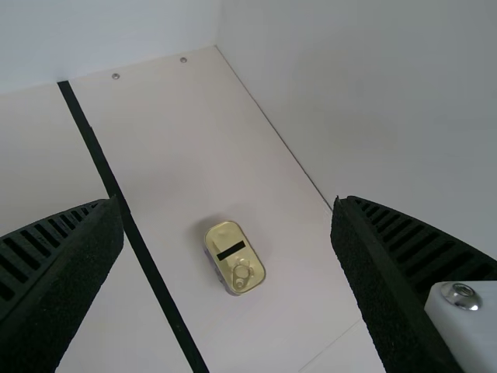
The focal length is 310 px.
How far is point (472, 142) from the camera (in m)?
0.307
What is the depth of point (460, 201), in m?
0.341
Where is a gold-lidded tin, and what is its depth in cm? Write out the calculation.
Position in the image: (238, 267)
Edge pixels: (215, 226), (251, 289)
Span in the image = sqrt((251 - 215)^2 + (289 - 226)^2) = 73 px
True span ≈ 9.9 cm
Distance from the camera = focal length * true span / span in the image = 310 * 9.9 / 73 = 42.0 cm
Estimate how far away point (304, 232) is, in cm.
51.3
